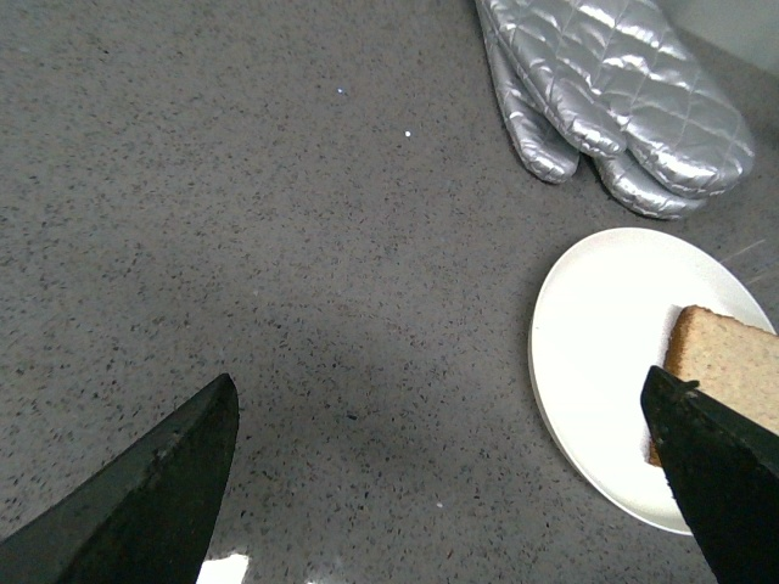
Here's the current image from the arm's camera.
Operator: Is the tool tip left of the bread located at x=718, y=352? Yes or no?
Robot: Yes.
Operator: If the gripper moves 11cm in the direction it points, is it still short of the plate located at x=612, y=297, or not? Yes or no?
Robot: Yes.
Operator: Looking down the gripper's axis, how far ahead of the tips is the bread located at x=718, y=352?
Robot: Approx. 17.2cm.
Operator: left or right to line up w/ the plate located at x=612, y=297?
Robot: Right.
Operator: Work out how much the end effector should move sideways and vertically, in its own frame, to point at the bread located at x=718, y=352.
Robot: Right: 20.3cm; down: 11.8cm.
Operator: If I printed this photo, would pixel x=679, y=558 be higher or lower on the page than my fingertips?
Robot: Lower.
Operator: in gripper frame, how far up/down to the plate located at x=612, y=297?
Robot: Down: 9.4cm.
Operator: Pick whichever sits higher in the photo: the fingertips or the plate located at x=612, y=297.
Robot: The plate located at x=612, y=297.
